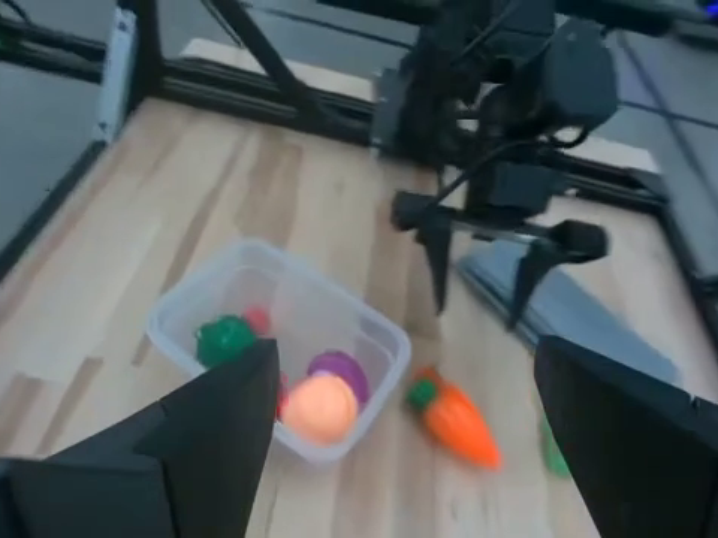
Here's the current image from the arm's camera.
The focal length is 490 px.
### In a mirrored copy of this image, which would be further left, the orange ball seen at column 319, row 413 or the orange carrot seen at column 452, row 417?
the orange carrot

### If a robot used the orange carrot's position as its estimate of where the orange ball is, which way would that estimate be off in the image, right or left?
right

